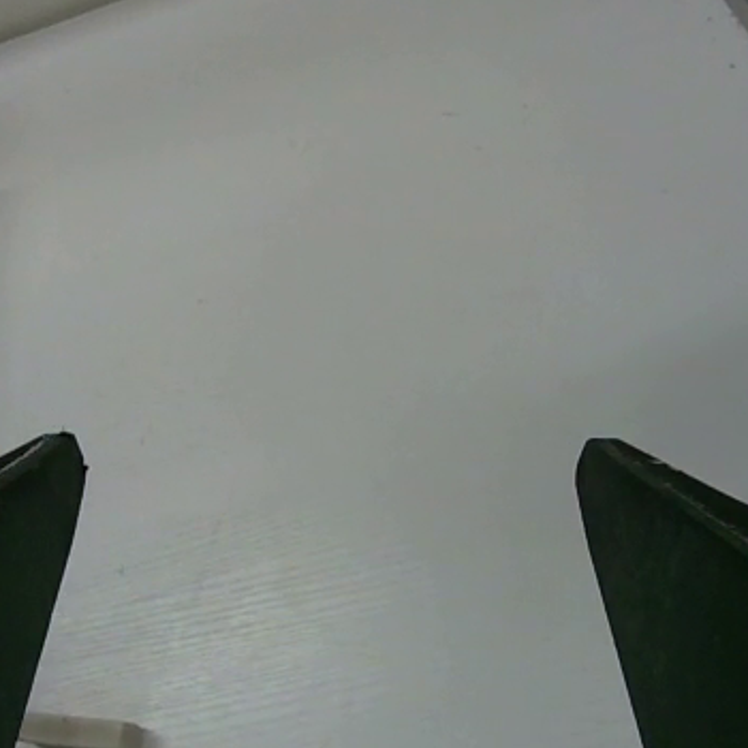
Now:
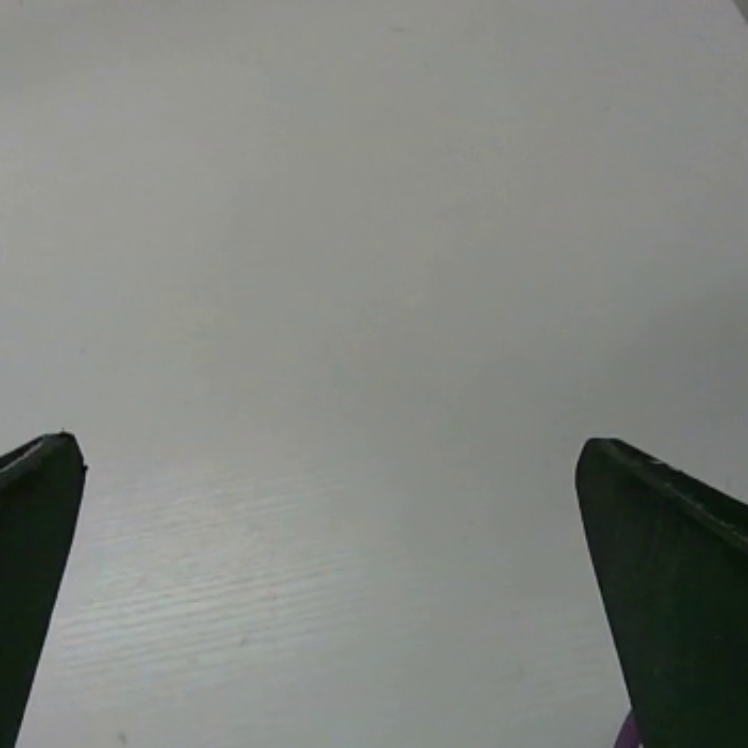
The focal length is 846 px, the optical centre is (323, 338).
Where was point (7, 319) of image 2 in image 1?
[61, 409]
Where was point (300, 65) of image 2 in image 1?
[348, 150]
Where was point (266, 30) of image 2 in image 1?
[312, 116]
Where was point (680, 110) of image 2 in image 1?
[736, 190]
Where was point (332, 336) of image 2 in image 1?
[394, 426]
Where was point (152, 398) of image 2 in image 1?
[212, 491]
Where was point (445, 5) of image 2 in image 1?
[491, 88]
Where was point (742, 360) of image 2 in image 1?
out of view
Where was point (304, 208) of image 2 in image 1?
[359, 294]
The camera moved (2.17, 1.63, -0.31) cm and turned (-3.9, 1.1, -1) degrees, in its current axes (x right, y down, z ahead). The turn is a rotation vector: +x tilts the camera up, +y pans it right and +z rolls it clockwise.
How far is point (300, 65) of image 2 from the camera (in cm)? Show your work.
In image 1: (348, 150)
Lens distortion: small
Without the rotation = (348, 150) rotated by (3.9, -1.1, 1) degrees = (336, 89)
Shift in x = 336 - 300 = 36 px
Pixels from centre = 336 - 323 = 13 px
Depth = (focal length * move right - pixels from centre * move ahead) / shift = (846 * 2.17 - 13 * (-0.31)) / 36 = (1835.82 - (-4.03)) / 36 = 1839.85 / 36 = 51.1 cm
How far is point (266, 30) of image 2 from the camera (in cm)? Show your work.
In image 1: (312, 116)
Lens distortion: small
Without the rotation = (312, 116) rotated by (3.9, -1.1, 1) degrees = (300, 53)
Shift in x = 300 - 266 = 34 px
Pixels from centre = 300 - 323 = -23 px
Depth = (focal length * move right - pixels from centre * move ahead) / shift = (846 * 2.17 - (-23) * (-0.31)) / 34 = (1835.82 - 7.13) / 34 = 1828.69 / 34 = 53.8 cm
